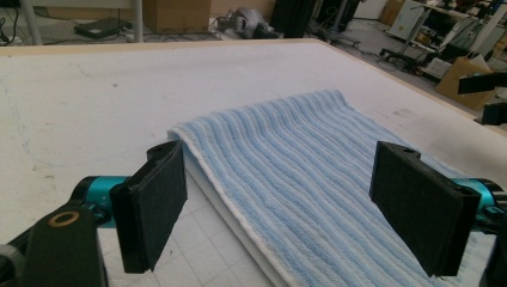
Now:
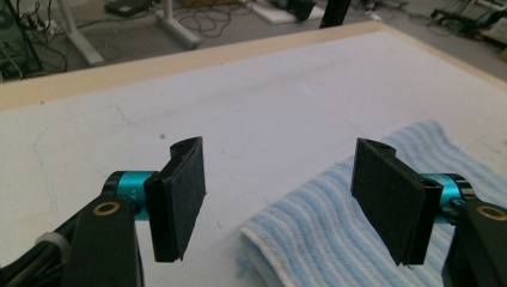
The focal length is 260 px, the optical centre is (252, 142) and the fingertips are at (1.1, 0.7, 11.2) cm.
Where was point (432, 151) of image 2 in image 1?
[332, 107]
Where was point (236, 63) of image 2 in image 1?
[185, 49]
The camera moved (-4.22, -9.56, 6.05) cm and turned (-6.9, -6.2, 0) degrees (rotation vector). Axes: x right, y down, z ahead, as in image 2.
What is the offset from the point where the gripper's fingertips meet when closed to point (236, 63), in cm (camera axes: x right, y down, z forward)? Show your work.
Match in image 1: (185, 49)
Lens distortion: small
Corrected for the turn = (185, 49) rotated by (6.9, 6.2, 0) degrees = (212, 14)
Parallax in y = 14 - 63 = -49 px
Pixels from centre = 14 - 142 = -128 px
Depth = (focal length * move down - pixels from centre * move ahead) / parallax = (260 * (-9.56) - (-128) * 6.05) / (-49) = (-2485.6 - (-774.4)) / (-49) = -1711.2 / (-49) = 34.9 cm
Right of the camera = (x - centre x) * depth / focal length = (236 - 252) * 34.9 / 260 = -2.1 cm
Down from the camera = (y - centre y) * depth / focal length = (63 - 142) * 34.9 / 260 = -10.6 cm
From the fingertips = (right, down, depth) - fingertips = (-2.1, -10.6, 34.9) - (1.1, 0.7, 11.2) = (-3.2, -11.3, 23.7) cm
Between the fingers? no
